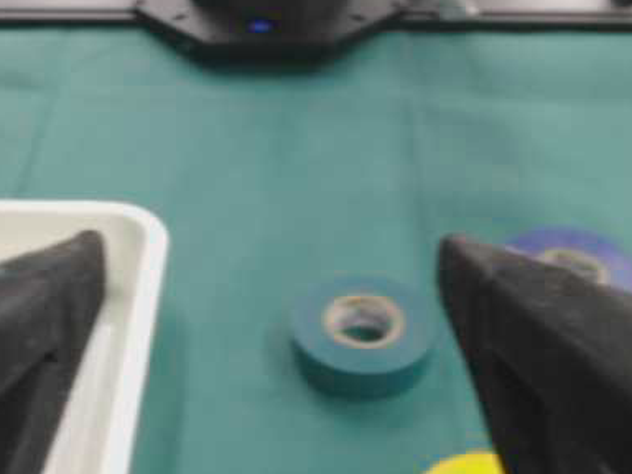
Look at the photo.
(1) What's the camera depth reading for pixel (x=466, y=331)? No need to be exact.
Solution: 16 centimeters from the camera.
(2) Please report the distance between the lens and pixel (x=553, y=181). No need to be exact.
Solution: The camera is 66 centimeters from pixel (x=553, y=181).
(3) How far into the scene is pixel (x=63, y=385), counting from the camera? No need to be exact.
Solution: It's roughly 14 centimeters from the lens.
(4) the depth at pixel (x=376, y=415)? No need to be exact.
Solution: The camera is 50 centimeters from pixel (x=376, y=415).
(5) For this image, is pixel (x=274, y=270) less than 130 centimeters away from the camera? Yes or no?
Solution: yes
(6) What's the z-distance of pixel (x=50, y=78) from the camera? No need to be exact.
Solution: Pixel (x=50, y=78) sits about 74 centimeters away.
